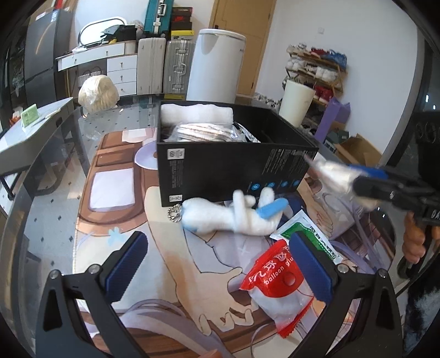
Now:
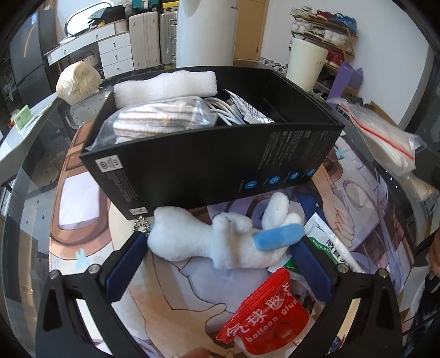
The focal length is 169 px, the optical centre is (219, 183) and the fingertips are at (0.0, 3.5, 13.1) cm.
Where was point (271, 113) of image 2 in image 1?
[266, 141]
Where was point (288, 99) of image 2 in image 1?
[281, 131]
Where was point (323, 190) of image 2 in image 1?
[306, 198]
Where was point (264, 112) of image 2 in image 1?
[262, 141]
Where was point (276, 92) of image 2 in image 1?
[272, 126]
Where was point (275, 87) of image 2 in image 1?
[271, 123]
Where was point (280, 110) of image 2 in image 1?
[274, 139]
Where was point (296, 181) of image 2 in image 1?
[286, 188]
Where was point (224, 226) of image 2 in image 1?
[242, 199]
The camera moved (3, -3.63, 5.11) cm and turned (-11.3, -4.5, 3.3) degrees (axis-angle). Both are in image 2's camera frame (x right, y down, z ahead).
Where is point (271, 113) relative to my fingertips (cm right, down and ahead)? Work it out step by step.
Same point in image 1: (266, 141)
Lens distortion: too large to triangulate
Depth by eye ≈ 18.2 cm
Right of the camera ≈ 6.1 cm
Down from the camera ≈ -8.2 cm
From the fingertips = (right, down, depth) - fingertips = (6.1, -8.2, 18.2) - (0.0, 3.5, 13.1) = (6.1, -11.7, 5.1) cm
Between the fingers? no
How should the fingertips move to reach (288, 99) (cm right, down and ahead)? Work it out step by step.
Same point in image 1: (281, 131)
Lens distortion: too large to triangulate
Depth by eye ≈ 15.1 cm
Right of the camera ≈ 7.3 cm
Down from the camera ≈ -8.8 cm
From the fingertips = (right, down, depth) - fingertips = (7.3, -8.8, 15.1) - (0.0, 3.5, 13.1) = (7.3, -12.3, 2.0) cm
Between the fingers? no
